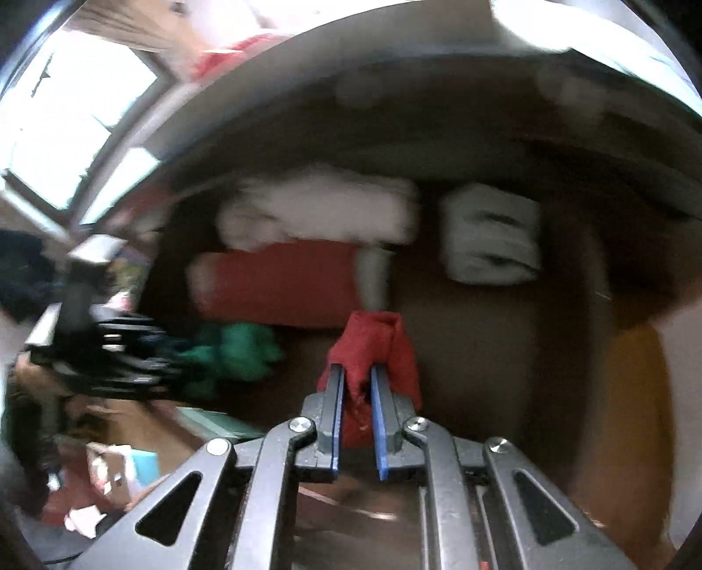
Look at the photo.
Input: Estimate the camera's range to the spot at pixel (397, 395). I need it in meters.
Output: 0.098 meters.
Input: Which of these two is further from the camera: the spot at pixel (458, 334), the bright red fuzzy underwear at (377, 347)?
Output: The spot at pixel (458, 334) lies farther out.
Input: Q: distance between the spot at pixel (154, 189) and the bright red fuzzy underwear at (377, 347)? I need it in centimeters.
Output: Approximately 29.8 centimeters.
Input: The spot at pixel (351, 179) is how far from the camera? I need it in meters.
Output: Around 0.222 meters.
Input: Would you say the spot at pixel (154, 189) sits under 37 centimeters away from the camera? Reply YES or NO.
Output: YES
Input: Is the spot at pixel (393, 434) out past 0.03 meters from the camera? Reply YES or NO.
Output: YES
